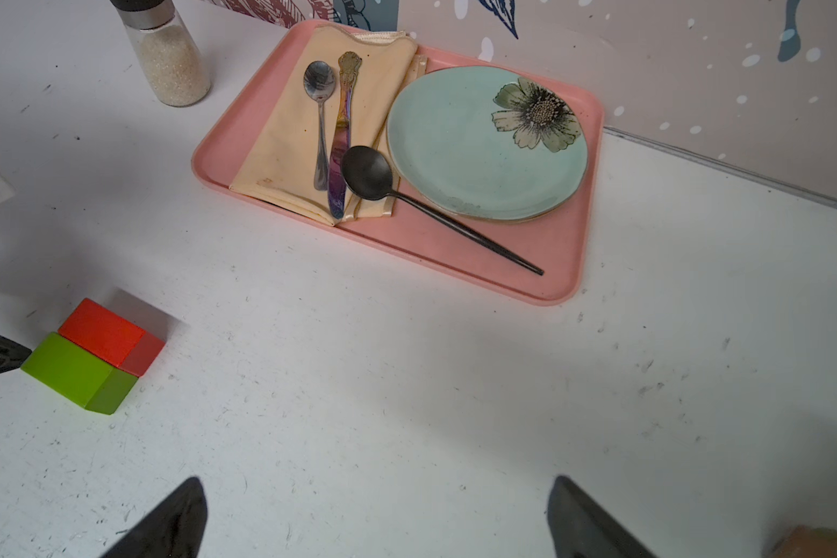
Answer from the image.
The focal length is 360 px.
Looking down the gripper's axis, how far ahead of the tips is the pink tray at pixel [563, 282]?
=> Roughly 22.6 centimeters.
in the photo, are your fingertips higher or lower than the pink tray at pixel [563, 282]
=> Lower.
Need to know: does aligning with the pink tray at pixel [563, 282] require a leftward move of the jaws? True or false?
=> False.
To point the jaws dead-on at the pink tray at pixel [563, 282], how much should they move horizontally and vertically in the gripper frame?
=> 16.0 centimeters right / 4.9 centimeters down.
